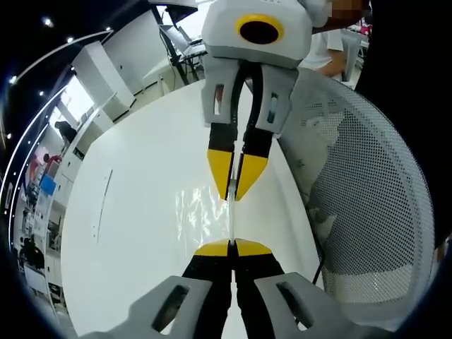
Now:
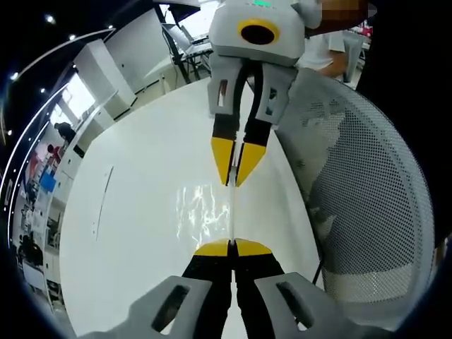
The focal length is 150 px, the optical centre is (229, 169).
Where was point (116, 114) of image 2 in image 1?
[115, 115]
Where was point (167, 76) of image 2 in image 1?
[165, 77]
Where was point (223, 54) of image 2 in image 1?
[218, 55]
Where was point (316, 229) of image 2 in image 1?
[315, 229]
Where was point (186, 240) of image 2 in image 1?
[186, 241]
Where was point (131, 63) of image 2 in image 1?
[129, 65]
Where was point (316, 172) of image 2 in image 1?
[315, 173]
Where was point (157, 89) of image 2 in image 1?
[155, 90]
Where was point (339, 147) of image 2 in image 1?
[338, 148]
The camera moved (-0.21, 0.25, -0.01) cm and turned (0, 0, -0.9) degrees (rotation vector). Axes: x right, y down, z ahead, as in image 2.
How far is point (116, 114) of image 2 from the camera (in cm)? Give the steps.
In image 1: (115, 115)
Lens distortion: too large to triangulate
Depth ~ 295.7 cm
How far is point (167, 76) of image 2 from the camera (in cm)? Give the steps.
In image 1: (165, 77)
Lens distortion: too large to triangulate
Depth ~ 230.8 cm
